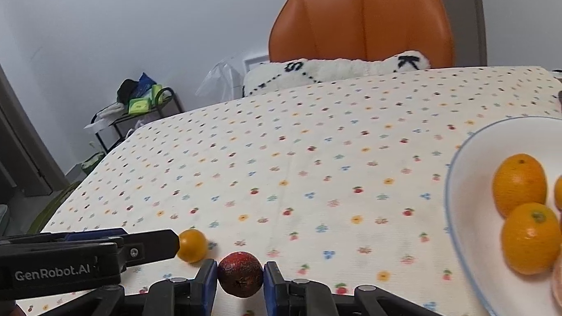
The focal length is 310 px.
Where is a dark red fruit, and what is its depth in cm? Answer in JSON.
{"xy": [238, 271], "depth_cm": 13.1}
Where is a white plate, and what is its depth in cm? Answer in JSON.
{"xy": [469, 190], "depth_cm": 14.5}
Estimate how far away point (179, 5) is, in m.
1.461
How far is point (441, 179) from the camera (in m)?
0.194
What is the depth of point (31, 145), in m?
2.225
